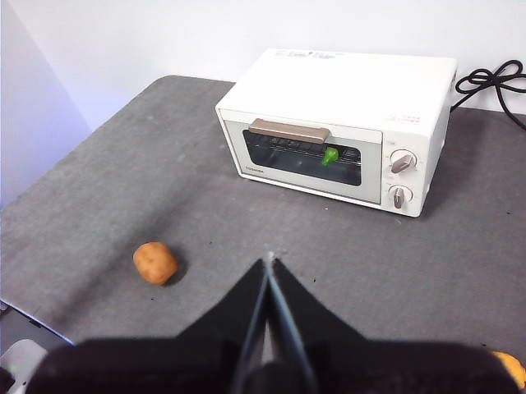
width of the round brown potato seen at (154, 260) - 77 millimetres
